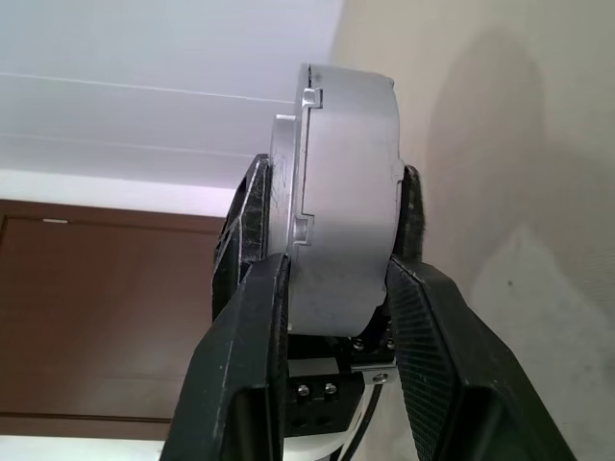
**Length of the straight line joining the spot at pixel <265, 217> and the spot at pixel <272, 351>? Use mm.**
43 mm.

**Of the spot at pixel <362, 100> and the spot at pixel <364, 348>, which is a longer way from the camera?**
The spot at pixel <364, 348>.

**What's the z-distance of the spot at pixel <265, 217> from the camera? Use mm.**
99 mm.

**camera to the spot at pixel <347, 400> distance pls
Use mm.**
137 mm.

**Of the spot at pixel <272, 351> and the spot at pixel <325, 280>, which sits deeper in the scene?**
The spot at pixel <325, 280>.

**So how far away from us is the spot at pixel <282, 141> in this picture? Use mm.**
101 mm.

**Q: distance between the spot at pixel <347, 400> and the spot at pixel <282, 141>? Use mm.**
95 mm.

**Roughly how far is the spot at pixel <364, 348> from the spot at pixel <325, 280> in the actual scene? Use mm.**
48 mm.

